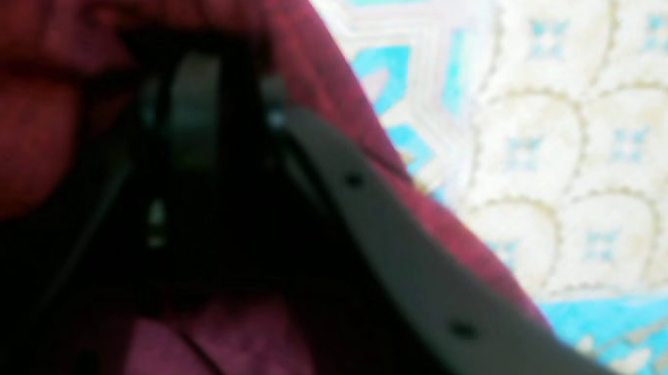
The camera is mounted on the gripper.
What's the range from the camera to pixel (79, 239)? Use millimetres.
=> around 66 millimetres
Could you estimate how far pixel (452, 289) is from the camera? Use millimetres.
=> around 68 millimetres
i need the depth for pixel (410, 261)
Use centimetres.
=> around 7.1 centimetres
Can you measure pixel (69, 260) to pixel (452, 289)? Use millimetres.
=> around 46 millimetres
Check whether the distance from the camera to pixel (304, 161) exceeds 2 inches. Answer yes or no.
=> yes
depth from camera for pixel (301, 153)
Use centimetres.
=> around 8.7 centimetres
